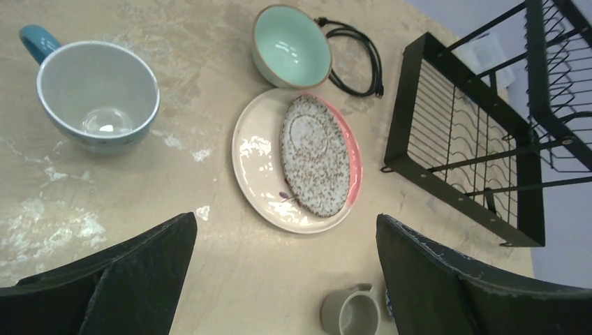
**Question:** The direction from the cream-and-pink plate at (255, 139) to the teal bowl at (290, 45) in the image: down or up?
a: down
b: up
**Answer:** b

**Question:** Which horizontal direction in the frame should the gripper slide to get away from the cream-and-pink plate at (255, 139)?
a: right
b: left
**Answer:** a

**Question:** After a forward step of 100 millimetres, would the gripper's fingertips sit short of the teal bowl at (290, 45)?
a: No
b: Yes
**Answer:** b

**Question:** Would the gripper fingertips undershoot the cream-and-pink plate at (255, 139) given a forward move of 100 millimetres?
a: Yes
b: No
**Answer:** a

